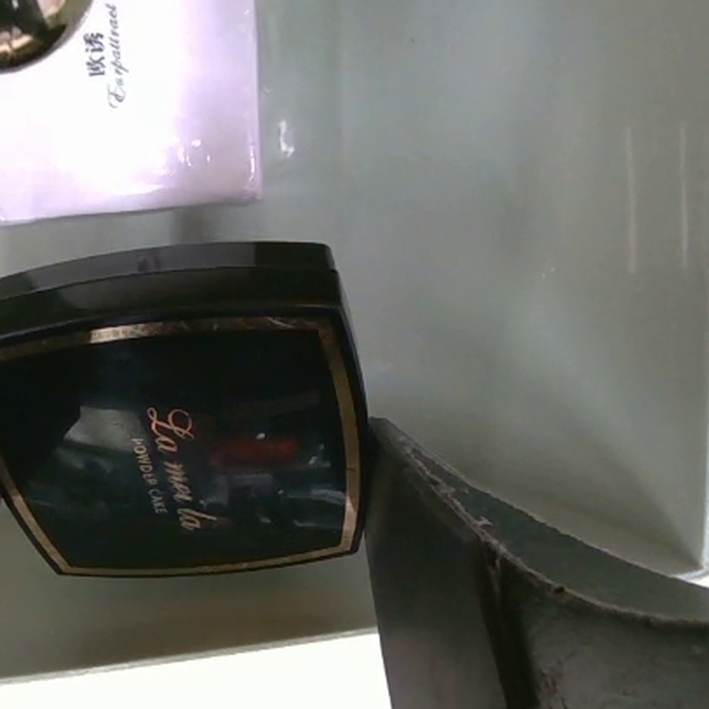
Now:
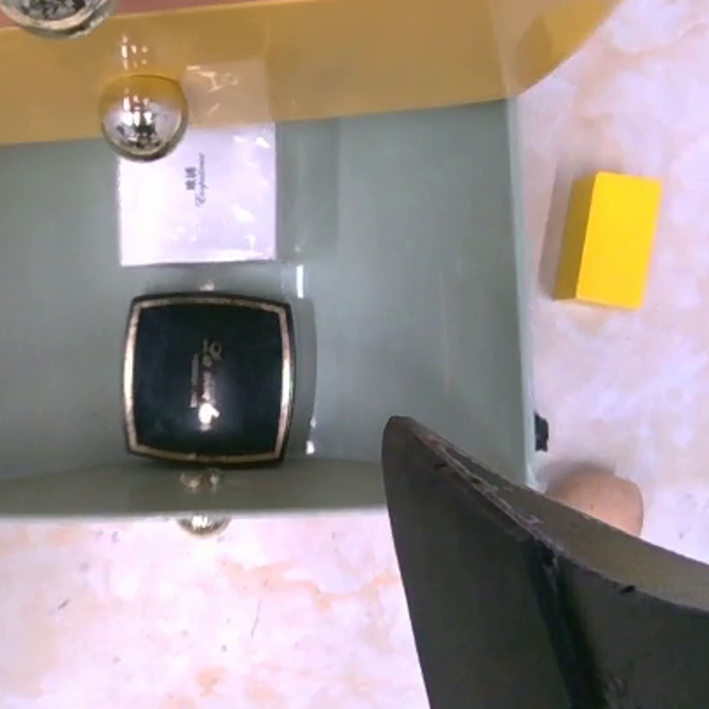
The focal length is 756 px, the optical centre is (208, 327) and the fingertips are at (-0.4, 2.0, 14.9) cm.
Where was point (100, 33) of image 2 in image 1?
out of view
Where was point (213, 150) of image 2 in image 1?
out of view
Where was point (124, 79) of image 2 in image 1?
out of view
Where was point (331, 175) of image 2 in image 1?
[330, 27]
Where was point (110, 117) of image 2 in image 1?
out of view
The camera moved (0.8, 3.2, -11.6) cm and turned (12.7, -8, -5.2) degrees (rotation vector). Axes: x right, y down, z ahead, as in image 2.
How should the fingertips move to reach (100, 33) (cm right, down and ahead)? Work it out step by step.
In image 1: out of view, so can't triangulate
Depth by eye ≈ 15.7 cm
Right of the camera = (x - centre x) · depth / focal length = (100 - 208) · 15.7 / 756 = -2.2 cm
Down from the camera = (y - centre y) · depth / focal length = (33 - 327) · 15.7 / 756 = -6.1 cm
From the fingertips = (right, down, depth) - fingertips = (-2.2, -6.1, 15.7) - (-0.4, 2.0, 14.9) = (-1.8, -8.1, 0.8) cm
Would the fingertips close on that exact spot? no
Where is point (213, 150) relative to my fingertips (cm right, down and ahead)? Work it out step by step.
In image 1: out of view, so can't triangulate
Depth by eye ≈ 25.6 cm
Right of the camera = (x - centre x) · depth / focal length = (213 - 208) · 25.6 / 756 = 0.2 cm
Down from the camera = (y - centre y) · depth / focal length = (150 - 327) · 25.6 / 756 = -6.0 cm
From the fingertips = (right, down, depth) - fingertips = (0.2, -6.0, 25.6) - (-0.4, 2.0, 14.9) = (0.6, -8.0, 10.7) cm
Would the fingertips close on that exact spot? no
